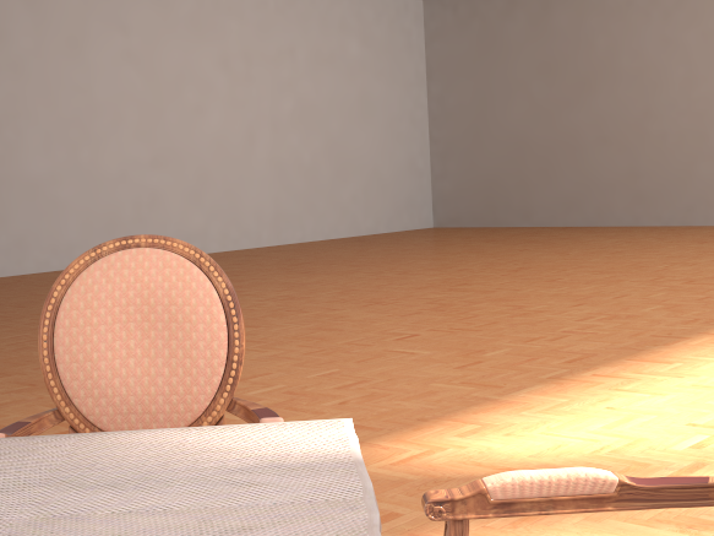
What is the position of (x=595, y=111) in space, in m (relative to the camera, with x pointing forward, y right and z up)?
(17.04, 3.72, 2.45)

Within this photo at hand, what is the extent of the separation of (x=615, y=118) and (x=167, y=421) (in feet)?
51.3

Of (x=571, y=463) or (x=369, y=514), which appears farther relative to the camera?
(x=571, y=463)

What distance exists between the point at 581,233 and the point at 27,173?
7.72m

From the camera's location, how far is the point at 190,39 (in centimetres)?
1508

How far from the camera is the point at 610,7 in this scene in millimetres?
16693

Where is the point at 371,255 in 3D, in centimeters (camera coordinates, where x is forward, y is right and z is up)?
(1351, 18, 15)

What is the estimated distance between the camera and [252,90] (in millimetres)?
16007

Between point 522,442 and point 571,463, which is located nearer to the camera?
point 571,463

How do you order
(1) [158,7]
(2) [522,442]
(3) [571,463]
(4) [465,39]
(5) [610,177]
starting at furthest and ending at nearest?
(4) [465,39]
(5) [610,177]
(1) [158,7]
(2) [522,442]
(3) [571,463]

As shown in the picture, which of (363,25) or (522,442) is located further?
(363,25)

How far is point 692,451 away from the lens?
12.7ft

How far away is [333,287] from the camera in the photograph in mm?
9926

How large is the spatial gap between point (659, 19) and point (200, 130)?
6989 millimetres

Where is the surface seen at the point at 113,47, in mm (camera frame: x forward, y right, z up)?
(14107, -3214, 2907)

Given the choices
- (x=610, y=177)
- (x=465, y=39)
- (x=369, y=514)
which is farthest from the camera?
(x=465, y=39)

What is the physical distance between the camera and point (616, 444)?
158 inches

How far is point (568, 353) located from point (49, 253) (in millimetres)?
9067

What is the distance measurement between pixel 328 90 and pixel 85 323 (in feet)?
51.0

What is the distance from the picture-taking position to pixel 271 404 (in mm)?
4962

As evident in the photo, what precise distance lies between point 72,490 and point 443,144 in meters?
18.0

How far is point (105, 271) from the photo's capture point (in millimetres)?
2016

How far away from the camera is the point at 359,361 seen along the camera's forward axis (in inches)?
236
